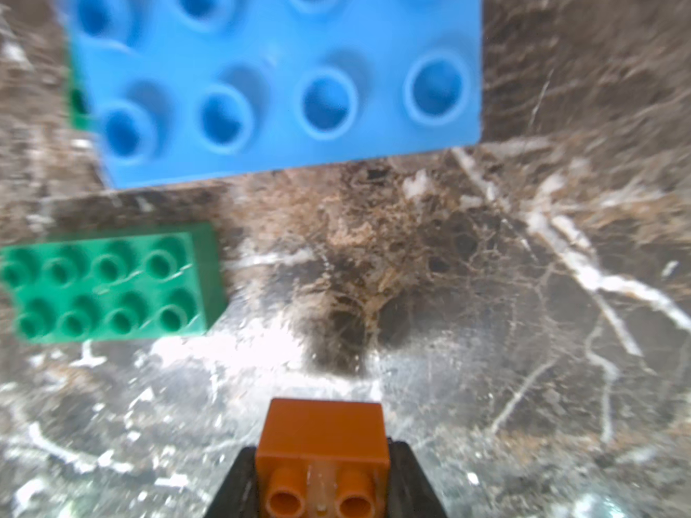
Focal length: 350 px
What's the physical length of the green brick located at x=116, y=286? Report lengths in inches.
approx. 2.6 inches
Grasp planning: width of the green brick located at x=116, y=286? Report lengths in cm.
approx. 3.1 centimetres
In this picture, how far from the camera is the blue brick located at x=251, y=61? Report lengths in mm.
approx. 55 millimetres
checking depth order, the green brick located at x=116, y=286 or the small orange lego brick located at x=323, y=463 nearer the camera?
the small orange lego brick
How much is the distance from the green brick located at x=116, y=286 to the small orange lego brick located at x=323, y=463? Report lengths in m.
approx. 0.081 metres
